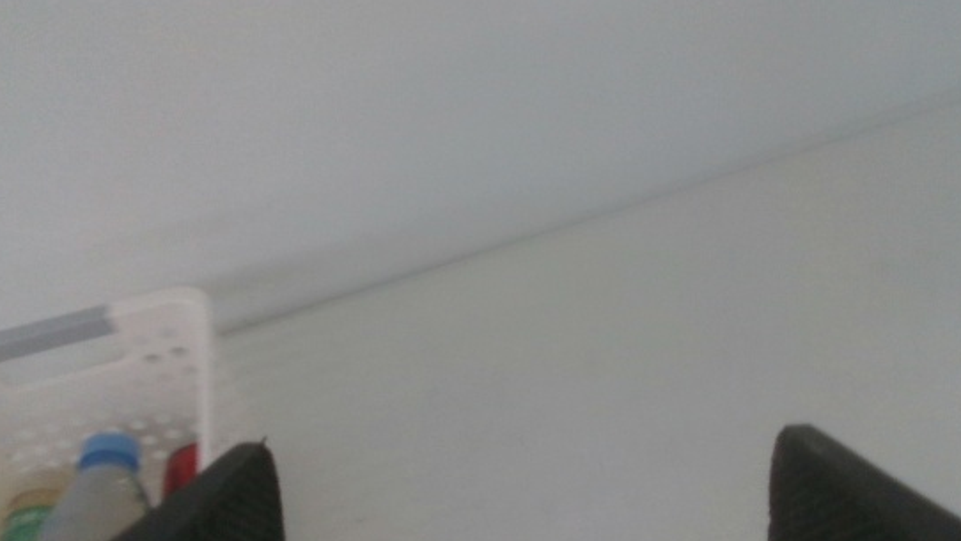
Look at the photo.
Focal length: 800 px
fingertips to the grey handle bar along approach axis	31.0 cm
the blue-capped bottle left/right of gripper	Left
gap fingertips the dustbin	41.0 cm
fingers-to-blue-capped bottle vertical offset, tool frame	19.5 cm down
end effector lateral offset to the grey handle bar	25.8 cm to the left
